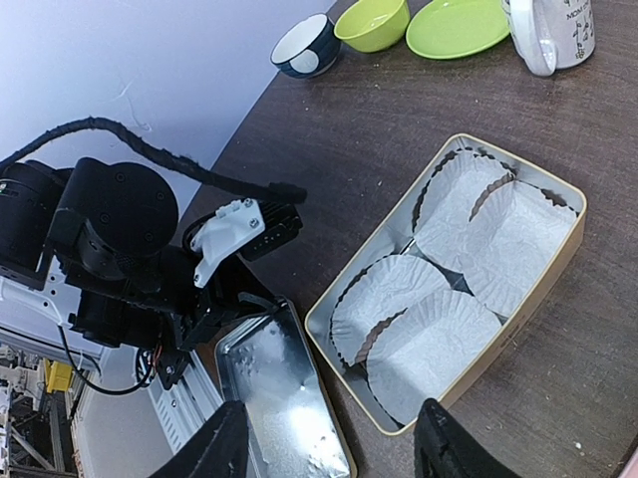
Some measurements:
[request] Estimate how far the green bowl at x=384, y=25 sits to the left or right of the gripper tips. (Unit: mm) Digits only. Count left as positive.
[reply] -72
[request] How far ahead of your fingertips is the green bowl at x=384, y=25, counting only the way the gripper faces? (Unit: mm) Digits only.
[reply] 370
